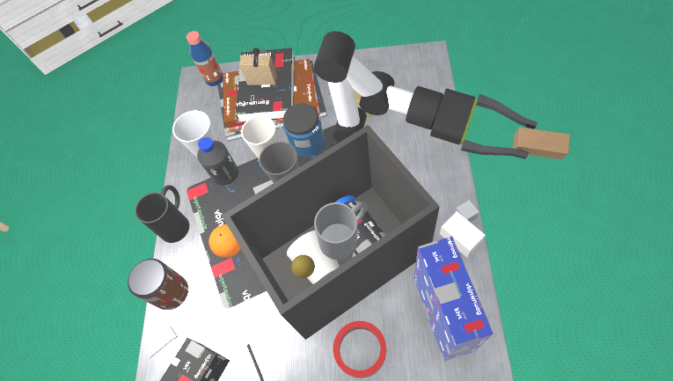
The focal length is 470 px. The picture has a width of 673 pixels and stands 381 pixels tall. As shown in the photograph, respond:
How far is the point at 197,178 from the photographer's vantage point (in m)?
1.09

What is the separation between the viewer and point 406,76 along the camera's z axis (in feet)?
3.80

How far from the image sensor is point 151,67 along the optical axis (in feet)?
7.75

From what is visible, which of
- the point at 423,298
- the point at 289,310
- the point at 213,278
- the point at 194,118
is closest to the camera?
the point at 289,310

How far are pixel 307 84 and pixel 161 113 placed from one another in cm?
134.2

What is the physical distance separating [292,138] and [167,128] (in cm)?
135.3

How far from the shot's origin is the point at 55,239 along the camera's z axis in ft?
6.49

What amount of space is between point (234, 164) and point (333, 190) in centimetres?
26.1

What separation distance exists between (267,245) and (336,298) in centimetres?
21.0

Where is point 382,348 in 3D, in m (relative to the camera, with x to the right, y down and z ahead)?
(0.083, 0.287, 0.853)

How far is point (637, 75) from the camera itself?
79.93 inches

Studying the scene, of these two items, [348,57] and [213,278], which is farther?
[213,278]

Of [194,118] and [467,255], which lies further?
[194,118]

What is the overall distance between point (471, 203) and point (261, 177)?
465 millimetres

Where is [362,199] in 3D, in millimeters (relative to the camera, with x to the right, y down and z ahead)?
(55, 19, 1016)

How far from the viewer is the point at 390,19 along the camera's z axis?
2.34m

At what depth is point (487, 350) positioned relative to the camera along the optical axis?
2.801ft

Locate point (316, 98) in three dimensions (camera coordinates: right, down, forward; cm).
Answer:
(-4.8, -22.1, 112.4)

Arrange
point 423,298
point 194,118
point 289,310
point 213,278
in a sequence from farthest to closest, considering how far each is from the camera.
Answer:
point 194,118 > point 213,278 > point 423,298 > point 289,310

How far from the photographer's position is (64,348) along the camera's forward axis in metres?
1.77

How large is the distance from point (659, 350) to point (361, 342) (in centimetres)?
123.7

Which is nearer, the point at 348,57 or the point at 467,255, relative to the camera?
the point at 348,57

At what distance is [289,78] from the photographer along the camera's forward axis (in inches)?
42.78
